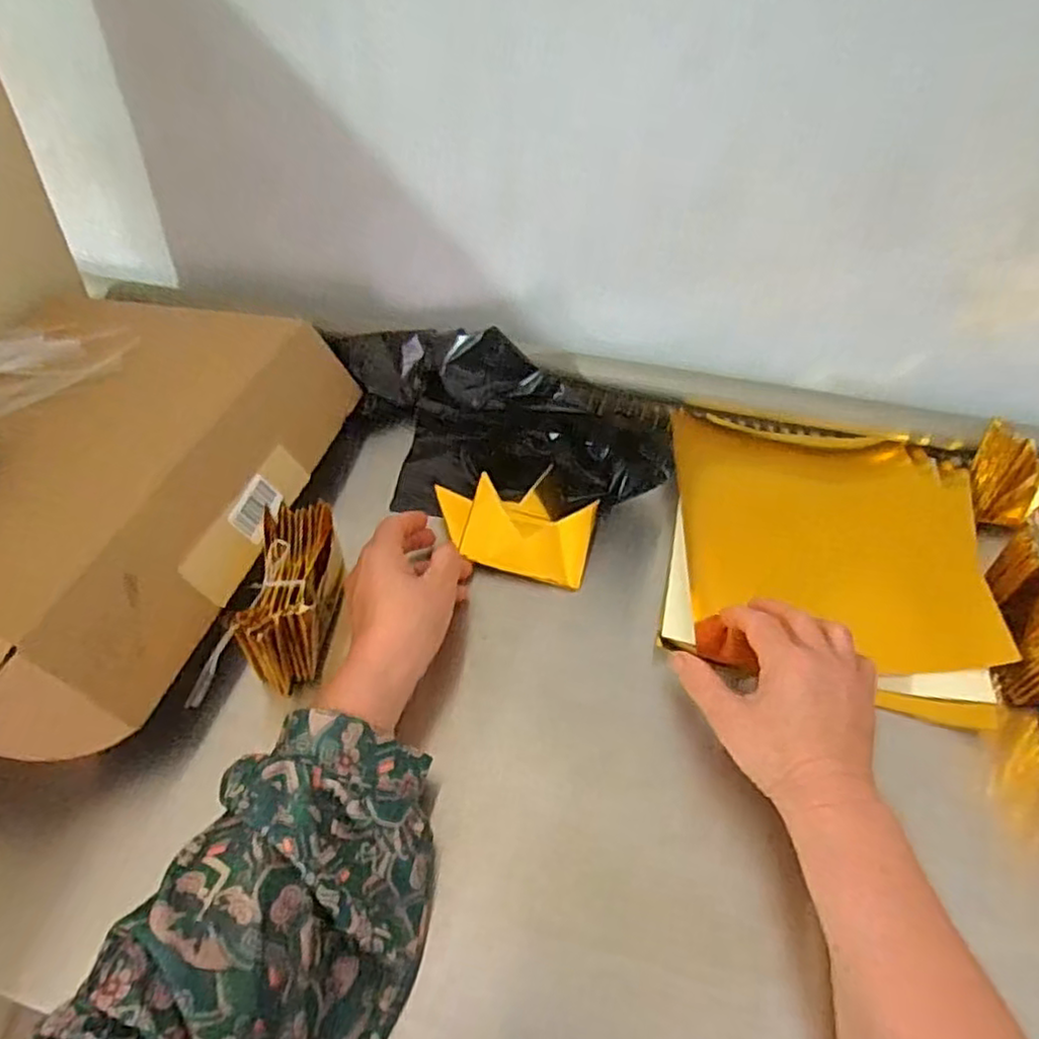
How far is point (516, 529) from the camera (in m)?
0.542
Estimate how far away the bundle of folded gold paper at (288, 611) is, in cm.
48.9
